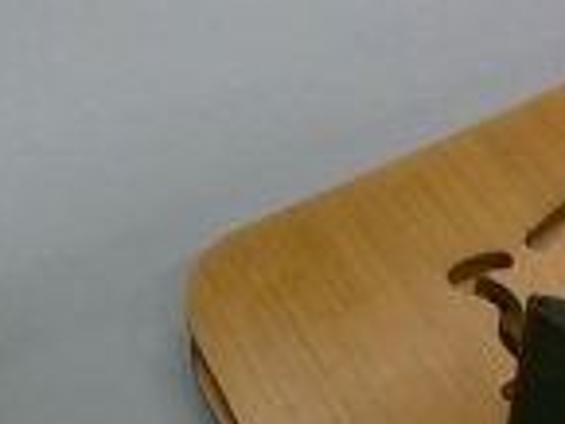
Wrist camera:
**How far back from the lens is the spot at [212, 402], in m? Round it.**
About 0.13 metres.

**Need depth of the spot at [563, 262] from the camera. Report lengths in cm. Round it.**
About 14 centimetres.

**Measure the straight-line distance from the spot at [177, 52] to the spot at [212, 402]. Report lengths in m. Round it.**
About 0.08 metres.

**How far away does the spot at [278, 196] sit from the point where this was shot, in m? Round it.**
About 0.16 metres.

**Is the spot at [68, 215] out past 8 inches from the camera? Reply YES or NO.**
NO.

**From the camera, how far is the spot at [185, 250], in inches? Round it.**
About 6 inches.

